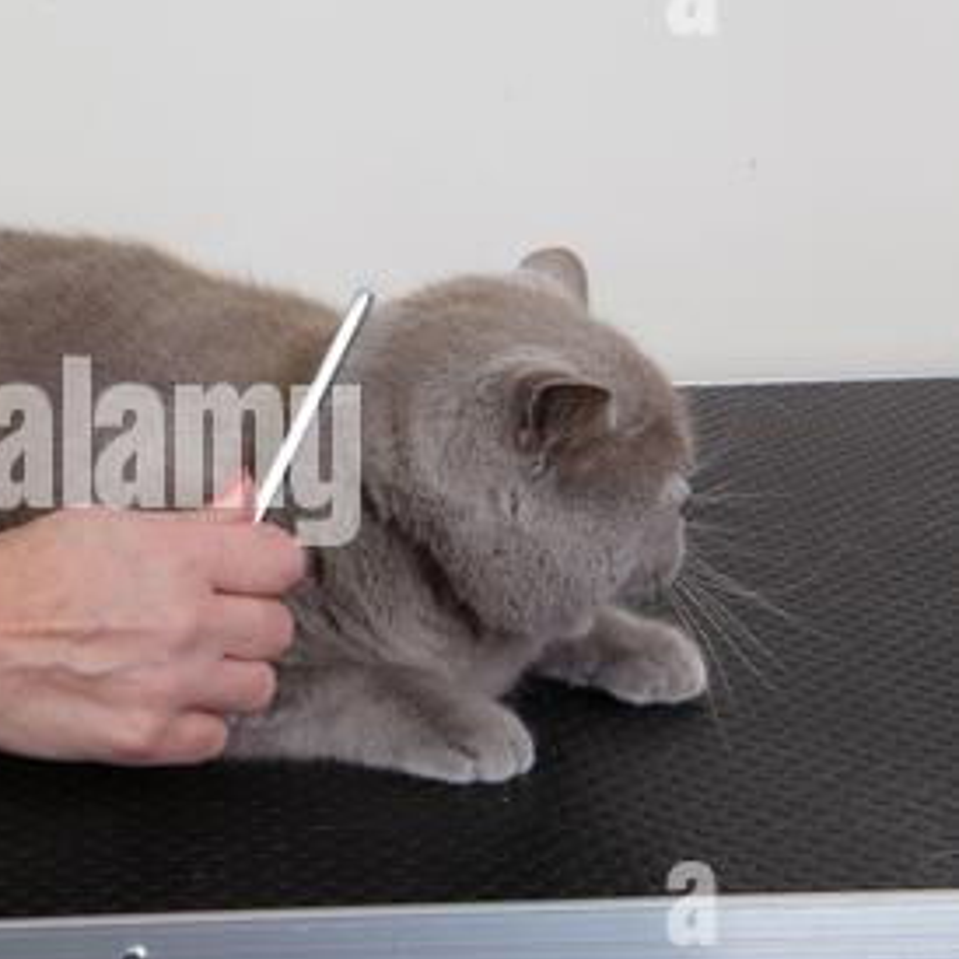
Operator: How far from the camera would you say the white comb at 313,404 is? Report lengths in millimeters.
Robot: 1119 millimeters.
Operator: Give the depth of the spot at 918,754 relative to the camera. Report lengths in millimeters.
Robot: 1143 millimeters.
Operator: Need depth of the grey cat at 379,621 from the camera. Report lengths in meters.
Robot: 1.199 meters.
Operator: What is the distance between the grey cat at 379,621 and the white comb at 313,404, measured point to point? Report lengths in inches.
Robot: 4.5 inches.
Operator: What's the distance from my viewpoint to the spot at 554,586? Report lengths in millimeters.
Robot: 1195 millimeters.
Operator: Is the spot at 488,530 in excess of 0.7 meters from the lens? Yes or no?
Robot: Yes.
